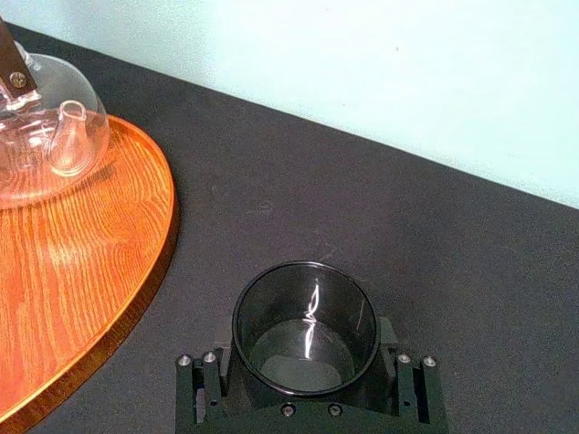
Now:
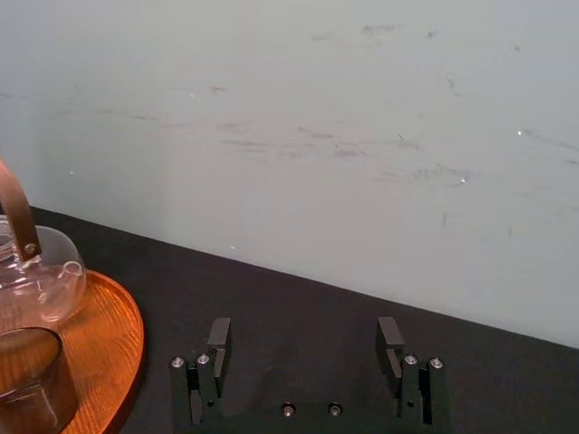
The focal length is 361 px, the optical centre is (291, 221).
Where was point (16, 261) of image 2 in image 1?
[6, 97]
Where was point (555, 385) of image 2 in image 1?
out of view
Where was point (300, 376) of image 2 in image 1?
[365, 270]
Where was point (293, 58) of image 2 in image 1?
out of view
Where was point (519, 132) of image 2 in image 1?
out of view
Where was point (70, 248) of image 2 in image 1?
[80, 84]
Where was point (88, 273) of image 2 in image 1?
[112, 121]
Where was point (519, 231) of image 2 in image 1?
out of view
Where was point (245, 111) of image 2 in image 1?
out of view
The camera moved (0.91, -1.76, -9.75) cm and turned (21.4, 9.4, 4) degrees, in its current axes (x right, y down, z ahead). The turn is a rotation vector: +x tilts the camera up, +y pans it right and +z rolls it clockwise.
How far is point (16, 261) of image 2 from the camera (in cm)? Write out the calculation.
In image 1: (6, 97)
Lens distortion: small
Without the rotation = (6, 97) rotated by (-21.4, -9.4, -4) degrees = (-91, 253)
Parallax in x = -91 - 16 = -107 px
Pixels from centre = -91 - 291 = -382 px
Depth = (focal length * move right - pixels from centre * move ahead) / parallax = (361 * 0.91 - (-382) * (-9.75)) / (-107) = (328.51 - 3724.5) / (-107) = -3395.99 / (-107) = 31.7 cm
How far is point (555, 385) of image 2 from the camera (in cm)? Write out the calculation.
In image 1: out of view, so can't triangulate
Estimated depth ~ 33.5 cm
